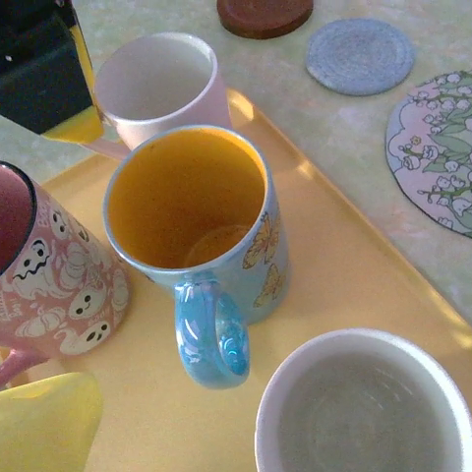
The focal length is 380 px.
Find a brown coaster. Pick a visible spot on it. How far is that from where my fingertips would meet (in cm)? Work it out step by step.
Where the fingertips would meet: pixel (290, 386), depth ≈ 9.3 cm
Brown coaster: pixel (264, 15), depth ≈ 41.0 cm
Forward = object depth - fingertip depth = 41.0 - 9.3 = 31.7 cm
Right of the fingertips ≈ -2.2 cm
Down from the fingertips ≈ -27.5 cm
Total distance = sqrt(forward^2 + right^2 + down^2) = sqrt(31.7^2 + (-2.2)^2 + (-27.5)^2) = 42.0 cm
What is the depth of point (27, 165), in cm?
36.0
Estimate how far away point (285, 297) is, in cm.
27.6
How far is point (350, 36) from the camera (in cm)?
39.0
